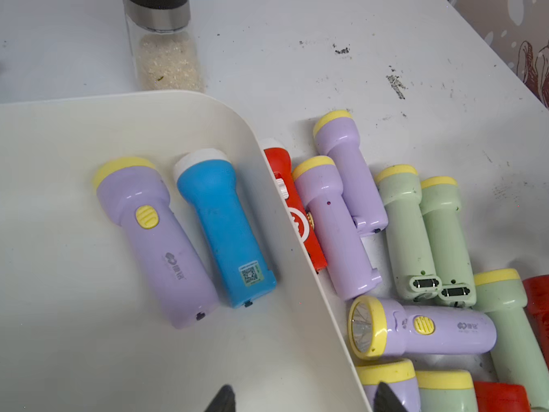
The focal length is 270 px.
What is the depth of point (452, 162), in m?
0.361
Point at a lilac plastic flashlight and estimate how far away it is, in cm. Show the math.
Pixel: (132, 192)
Edges: (113, 160), (204, 316)
Apparent span = sqrt((204 - 113)^2 + (316 - 160)^2) = 181 px
Actual span: about 12.3 cm
Distance from the camera = focal length * actual span / apparent span = 270 * 12.3 / 181 = 18.3 cm
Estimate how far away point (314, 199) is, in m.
0.242
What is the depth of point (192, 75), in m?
0.260
